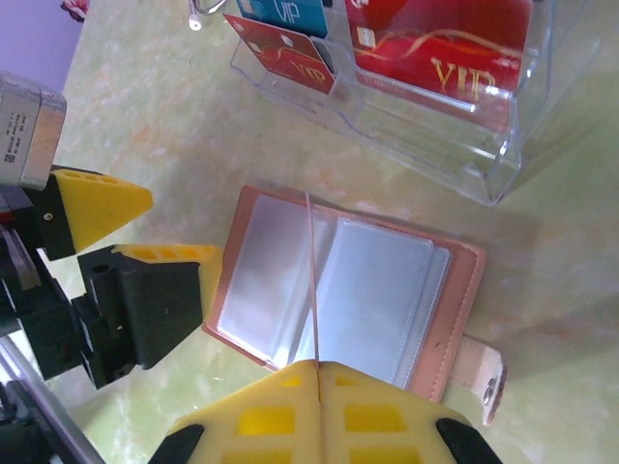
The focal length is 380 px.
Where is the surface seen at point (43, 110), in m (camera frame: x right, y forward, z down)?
(-0.109, 0.151, -0.049)

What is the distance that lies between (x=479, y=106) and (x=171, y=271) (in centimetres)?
15.1

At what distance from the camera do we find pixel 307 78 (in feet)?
0.797

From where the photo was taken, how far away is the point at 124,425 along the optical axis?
12.16 inches

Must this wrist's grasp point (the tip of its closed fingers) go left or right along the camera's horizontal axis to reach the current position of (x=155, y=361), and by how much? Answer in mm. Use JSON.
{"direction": "left", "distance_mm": 78}

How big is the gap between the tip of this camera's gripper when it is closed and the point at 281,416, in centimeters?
2.3

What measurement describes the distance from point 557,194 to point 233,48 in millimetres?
273

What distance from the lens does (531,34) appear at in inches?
4.95

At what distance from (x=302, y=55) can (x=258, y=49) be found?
0.173 feet

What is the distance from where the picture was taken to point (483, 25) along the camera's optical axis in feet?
0.434

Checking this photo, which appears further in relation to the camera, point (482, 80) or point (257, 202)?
point (257, 202)

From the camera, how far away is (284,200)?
0.241 meters

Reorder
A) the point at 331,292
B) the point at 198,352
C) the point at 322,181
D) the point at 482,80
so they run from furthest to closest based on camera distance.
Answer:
the point at 198,352
the point at 322,181
the point at 331,292
the point at 482,80

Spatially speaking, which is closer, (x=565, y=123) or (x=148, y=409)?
(x=565, y=123)

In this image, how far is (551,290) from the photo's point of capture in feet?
0.518

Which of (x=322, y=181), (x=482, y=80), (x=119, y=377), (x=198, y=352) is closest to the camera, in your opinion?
(x=482, y=80)

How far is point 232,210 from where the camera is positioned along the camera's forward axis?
0.281 metres

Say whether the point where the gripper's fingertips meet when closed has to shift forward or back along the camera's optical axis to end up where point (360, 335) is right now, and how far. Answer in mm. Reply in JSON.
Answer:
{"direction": "forward", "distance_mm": 105}

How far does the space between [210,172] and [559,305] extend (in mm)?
252

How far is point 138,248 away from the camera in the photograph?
0.174 metres

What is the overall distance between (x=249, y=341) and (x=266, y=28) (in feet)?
0.622

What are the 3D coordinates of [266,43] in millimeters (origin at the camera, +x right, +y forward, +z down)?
(-29, 234, -119)

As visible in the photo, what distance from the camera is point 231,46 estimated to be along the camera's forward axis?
1.052ft

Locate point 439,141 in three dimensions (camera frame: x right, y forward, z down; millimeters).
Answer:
(67, 198, -48)

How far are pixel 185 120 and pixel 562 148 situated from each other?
294 mm

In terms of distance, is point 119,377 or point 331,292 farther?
point 331,292

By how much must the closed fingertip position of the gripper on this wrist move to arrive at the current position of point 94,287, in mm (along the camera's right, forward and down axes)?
(-90, 58, -14)
